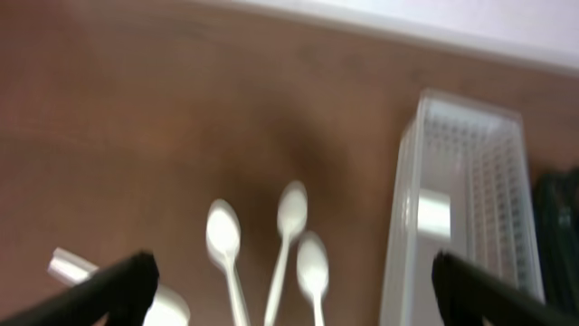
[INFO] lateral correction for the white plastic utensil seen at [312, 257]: right
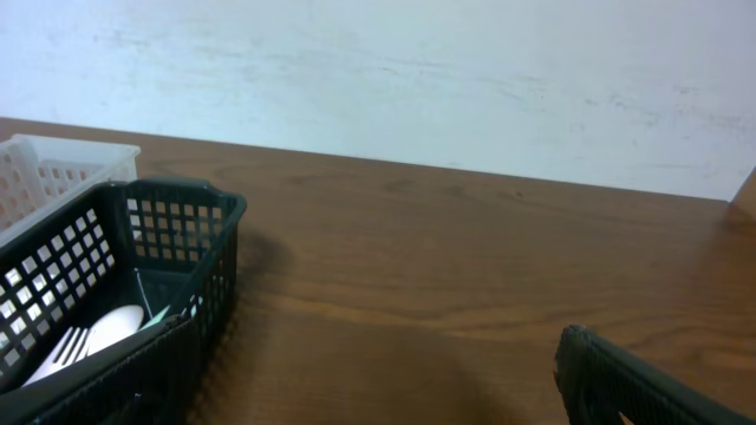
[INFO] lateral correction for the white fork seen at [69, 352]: left
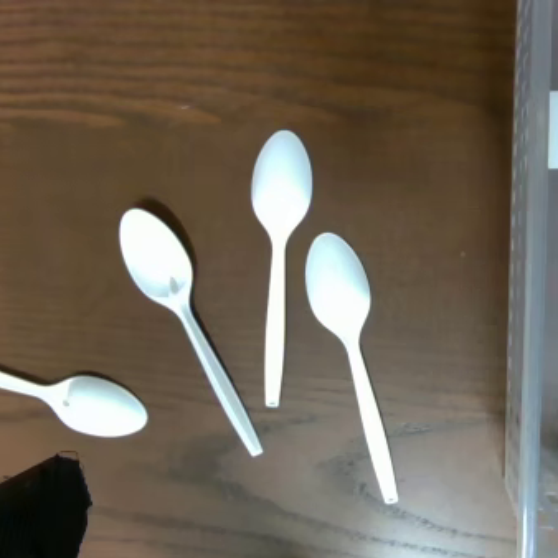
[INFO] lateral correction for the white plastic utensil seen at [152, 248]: left
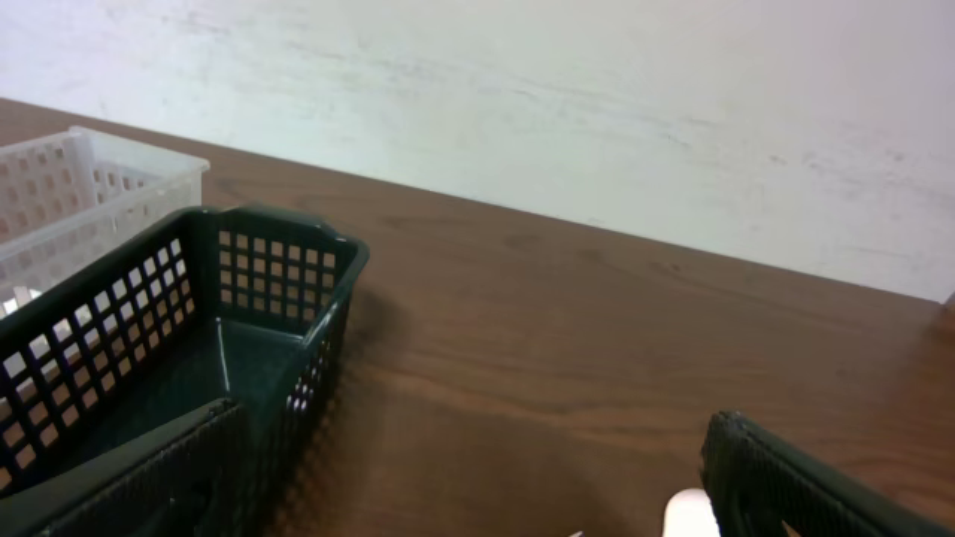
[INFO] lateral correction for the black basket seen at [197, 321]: left
